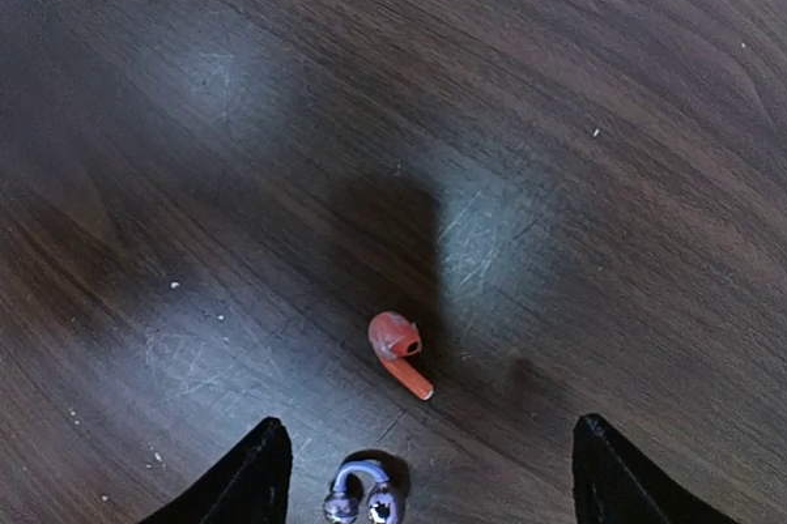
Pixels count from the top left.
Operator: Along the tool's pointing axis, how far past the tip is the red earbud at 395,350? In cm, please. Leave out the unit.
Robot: 3.9
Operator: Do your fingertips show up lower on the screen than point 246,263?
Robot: yes
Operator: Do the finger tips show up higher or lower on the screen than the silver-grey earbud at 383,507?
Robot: higher
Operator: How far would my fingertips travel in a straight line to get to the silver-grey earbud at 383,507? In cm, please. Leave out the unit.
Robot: 5.9
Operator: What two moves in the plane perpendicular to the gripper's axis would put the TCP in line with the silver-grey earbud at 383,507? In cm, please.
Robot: left: 1.5 and down: 5.6
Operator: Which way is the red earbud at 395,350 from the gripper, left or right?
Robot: left
